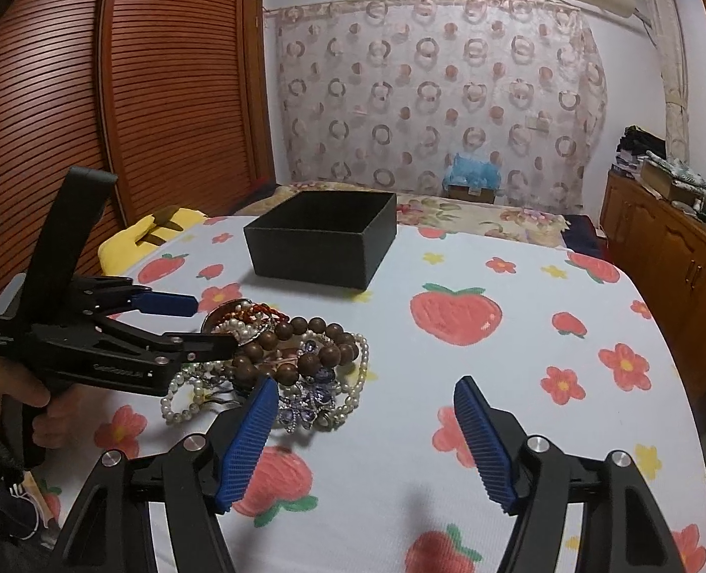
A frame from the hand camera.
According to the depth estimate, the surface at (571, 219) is 116 cm from the camera.
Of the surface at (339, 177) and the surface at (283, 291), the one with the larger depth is the surface at (339, 177).
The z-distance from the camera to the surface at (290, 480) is 14 cm.
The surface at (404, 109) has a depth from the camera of 184 cm.
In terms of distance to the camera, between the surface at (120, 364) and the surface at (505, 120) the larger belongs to the surface at (505, 120).
